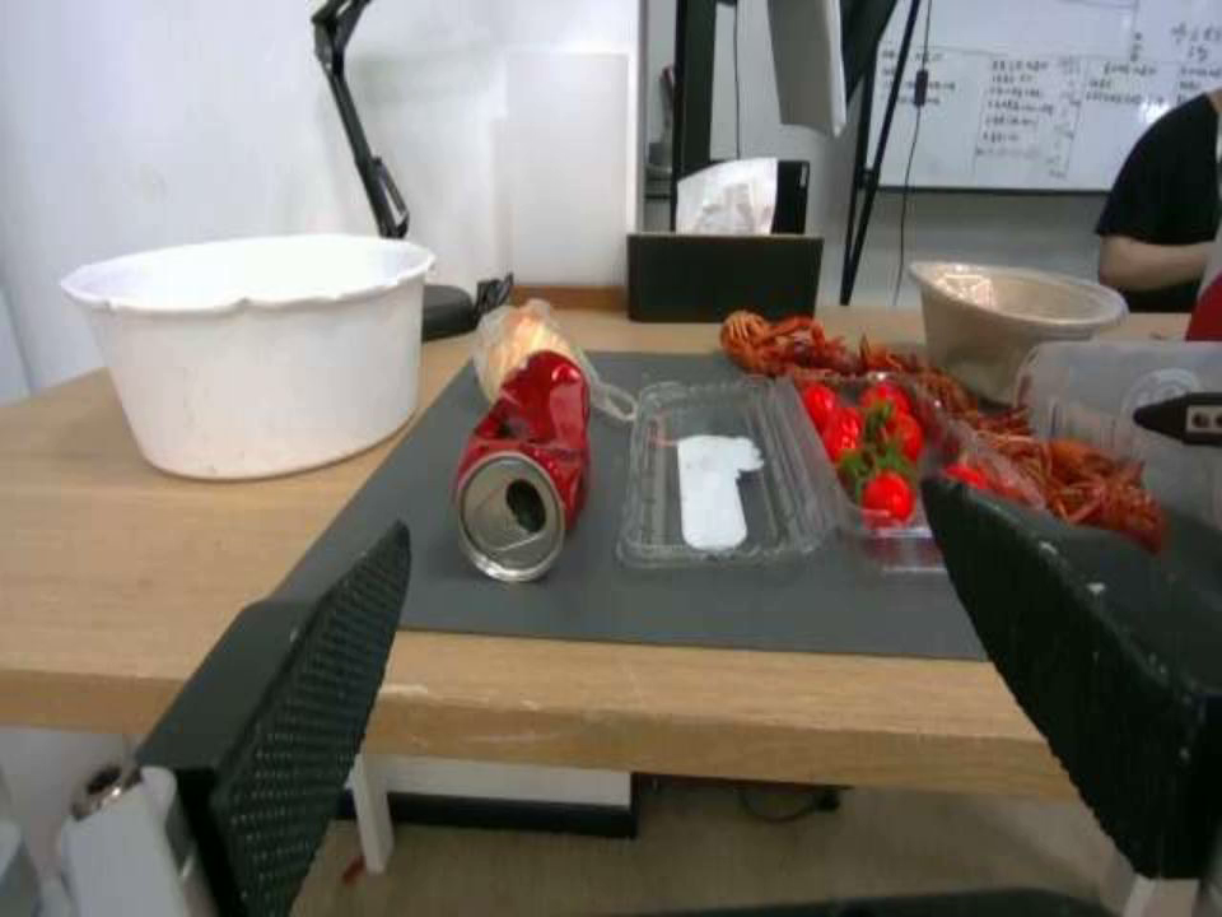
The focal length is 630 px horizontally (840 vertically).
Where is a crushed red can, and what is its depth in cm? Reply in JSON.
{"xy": [523, 469], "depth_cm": 28.7}
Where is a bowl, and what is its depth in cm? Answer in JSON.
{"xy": [261, 354], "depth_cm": 37.2}
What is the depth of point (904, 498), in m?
0.325
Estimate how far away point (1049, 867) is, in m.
1.124
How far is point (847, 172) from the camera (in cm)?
262.0
